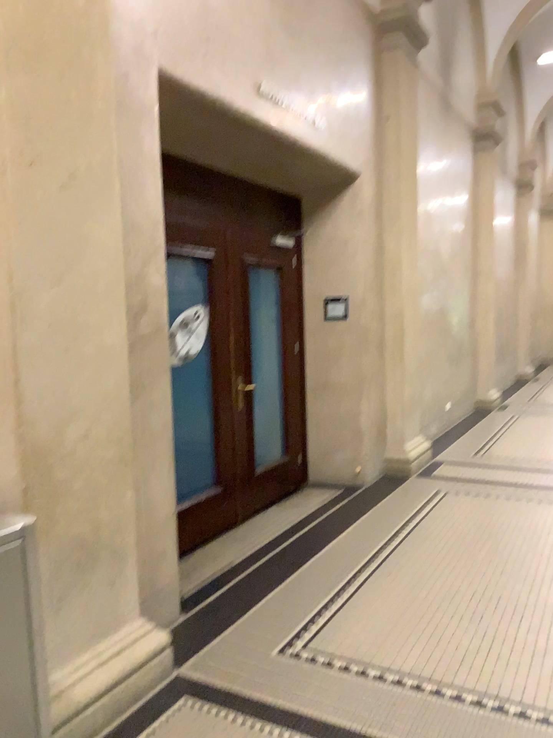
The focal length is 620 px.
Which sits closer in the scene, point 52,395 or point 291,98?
point 52,395

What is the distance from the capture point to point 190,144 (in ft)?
12.4

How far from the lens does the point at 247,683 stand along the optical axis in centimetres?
256

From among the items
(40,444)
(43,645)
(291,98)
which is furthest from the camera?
(291,98)

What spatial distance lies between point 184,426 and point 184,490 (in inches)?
16.7

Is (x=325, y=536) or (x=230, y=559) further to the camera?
(x=325, y=536)

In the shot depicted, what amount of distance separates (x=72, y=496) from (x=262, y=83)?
2831 mm

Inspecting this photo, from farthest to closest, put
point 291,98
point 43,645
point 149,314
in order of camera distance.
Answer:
point 291,98 > point 149,314 > point 43,645

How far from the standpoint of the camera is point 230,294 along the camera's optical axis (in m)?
4.48

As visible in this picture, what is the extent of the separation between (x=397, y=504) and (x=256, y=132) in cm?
298

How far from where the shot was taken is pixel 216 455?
14.5 feet

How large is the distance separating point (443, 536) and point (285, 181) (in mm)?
2923

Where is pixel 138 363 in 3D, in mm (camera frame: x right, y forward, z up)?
(-644, 2846, 17)

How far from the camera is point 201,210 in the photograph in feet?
13.8

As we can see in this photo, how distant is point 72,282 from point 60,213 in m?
0.25

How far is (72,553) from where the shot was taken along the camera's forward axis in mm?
2297

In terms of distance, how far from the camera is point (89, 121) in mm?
2348

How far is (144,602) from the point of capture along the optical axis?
9.28 ft

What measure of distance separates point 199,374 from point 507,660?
8.14 feet

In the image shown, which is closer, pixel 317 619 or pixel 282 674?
pixel 282 674

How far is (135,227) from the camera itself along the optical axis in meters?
2.84

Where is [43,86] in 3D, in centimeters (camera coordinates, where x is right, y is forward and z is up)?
(-82, 216, 98)

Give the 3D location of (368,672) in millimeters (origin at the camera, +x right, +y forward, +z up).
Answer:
(386, 2613, -1292)
